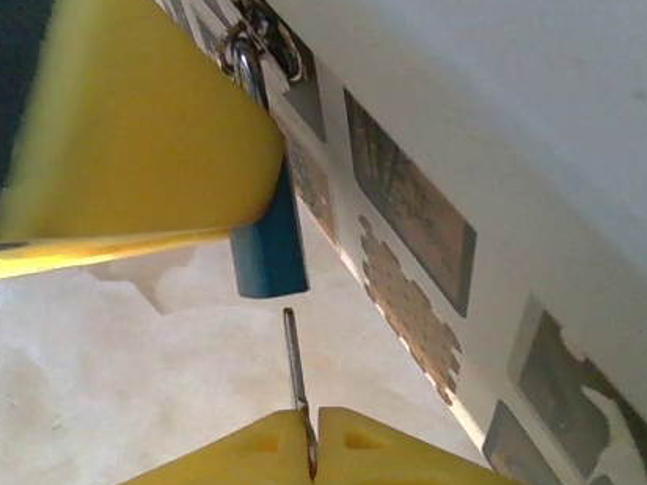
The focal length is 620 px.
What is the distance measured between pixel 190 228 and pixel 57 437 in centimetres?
11.4

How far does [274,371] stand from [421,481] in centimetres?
8.7

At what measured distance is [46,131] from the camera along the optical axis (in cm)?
6.1

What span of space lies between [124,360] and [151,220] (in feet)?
0.35

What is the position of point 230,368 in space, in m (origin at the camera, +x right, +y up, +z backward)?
(-0.024, -0.032, -0.159)

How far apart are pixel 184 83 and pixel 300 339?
0.313 ft

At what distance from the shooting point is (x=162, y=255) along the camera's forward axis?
18.1 cm

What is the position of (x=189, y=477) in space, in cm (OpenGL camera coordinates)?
(-1.6, -2.7, -7.2)

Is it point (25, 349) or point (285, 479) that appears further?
point (25, 349)

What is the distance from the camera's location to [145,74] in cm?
6.9

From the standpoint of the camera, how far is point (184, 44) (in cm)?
7.3

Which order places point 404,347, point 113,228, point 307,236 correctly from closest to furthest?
point 113,228
point 404,347
point 307,236

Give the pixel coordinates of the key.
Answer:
[296,361]

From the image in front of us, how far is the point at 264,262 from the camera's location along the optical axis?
0.296ft

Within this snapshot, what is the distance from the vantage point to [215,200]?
0.263 feet

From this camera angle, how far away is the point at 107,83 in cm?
6.5

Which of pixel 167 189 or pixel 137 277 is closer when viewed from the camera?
pixel 167 189

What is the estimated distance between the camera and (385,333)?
0.15 meters
